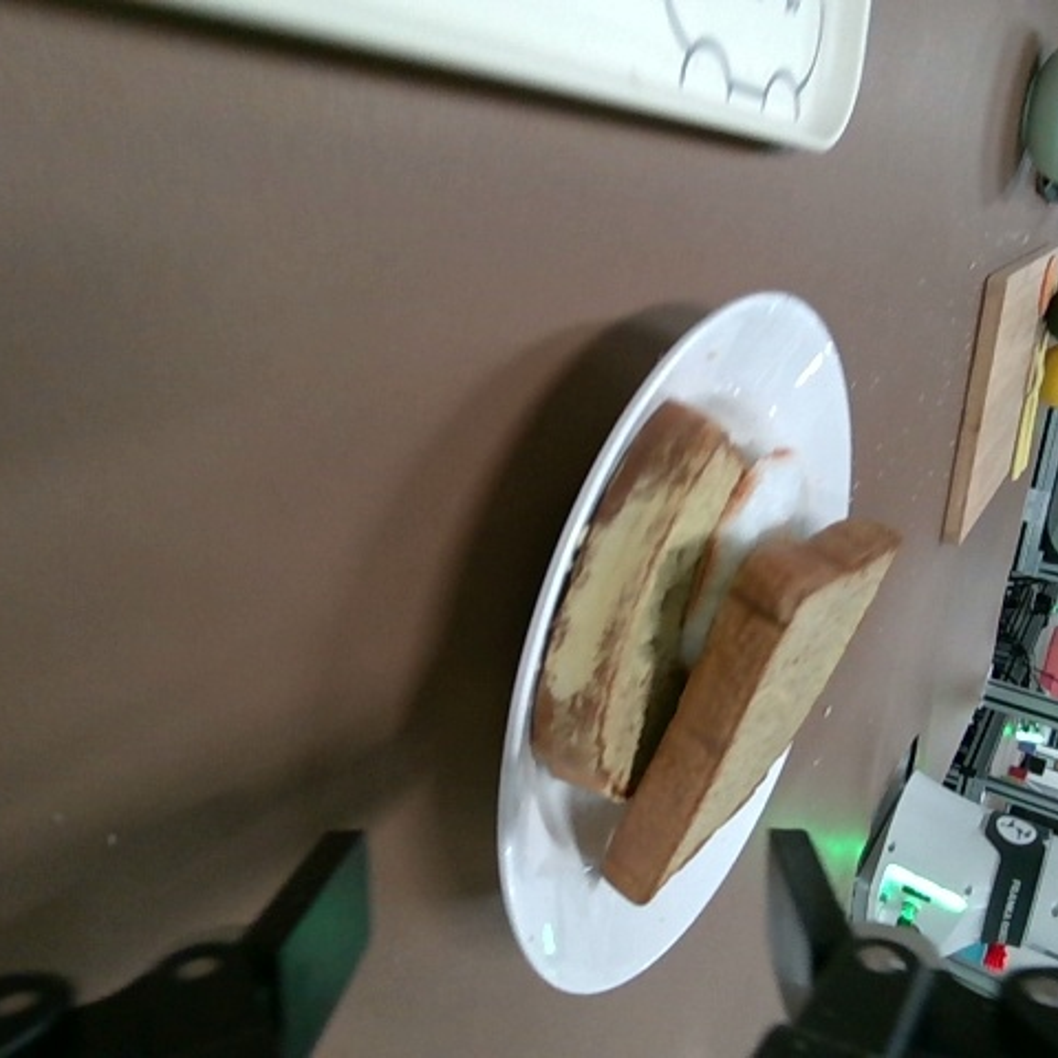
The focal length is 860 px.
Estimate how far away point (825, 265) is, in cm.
37.4
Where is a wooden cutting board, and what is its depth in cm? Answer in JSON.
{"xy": [1019, 292], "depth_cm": 76.8}
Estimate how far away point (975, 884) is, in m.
0.836
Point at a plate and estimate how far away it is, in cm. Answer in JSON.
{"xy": [759, 364], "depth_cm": 26.9}
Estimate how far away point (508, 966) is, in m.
0.272
